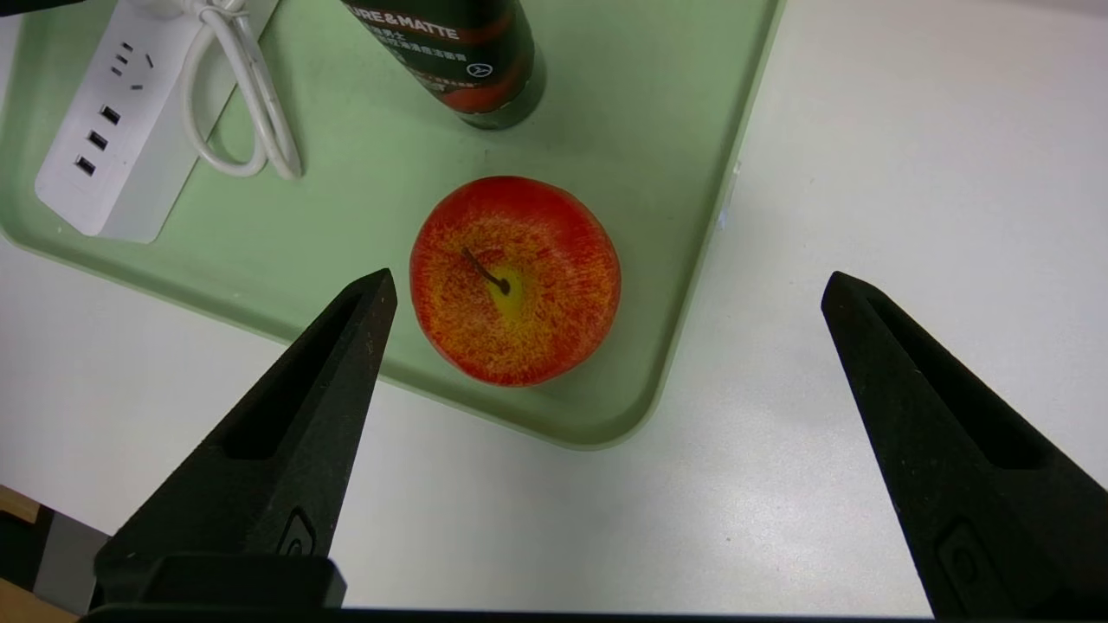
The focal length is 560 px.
Q1. What does the apple seen at column 513, row 252 measure across?
(A) 12 centimetres (B) 7 centimetres (C) 21 centimetres
A1. (B) 7 centimetres

Q2. Could you check which is nearer to the camera, the green tray seen at column 267, row 240 or the apple seen at column 513, row 252?
(A) the apple (B) the green tray
A2. (A) the apple

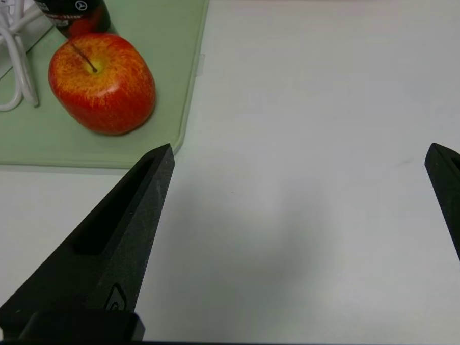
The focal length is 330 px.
Q3. Could you check which is nearer to the camera, the green tray seen at column 28, row 135 or the apple seen at column 101, row 79?
(A) the green tray (B) the apple
A3. (B) the apple

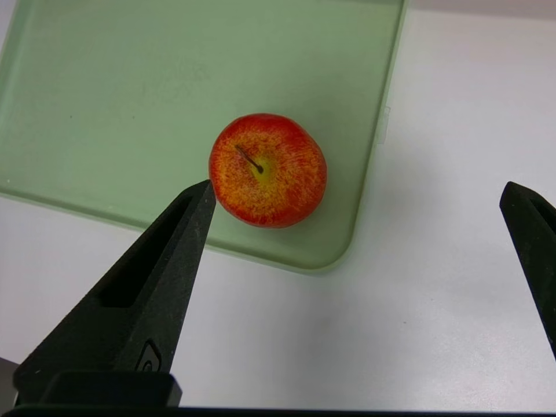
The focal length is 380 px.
Q4. Could you check which is nearer to the camera, the apple seen at column 267, row 163 or the green tray seen at column 128, row 76?
(A) the green tray (B) the apple
A4. (B) the apple

